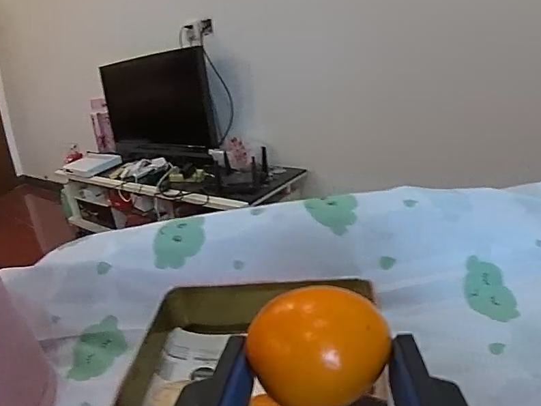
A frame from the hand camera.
What would you say the width of the orange fruit near 319,342 is? Answer in cm.
3.7 cm
The orange fruit near 319,342 is how far from the camera? Answer in cm.
10.1 cm
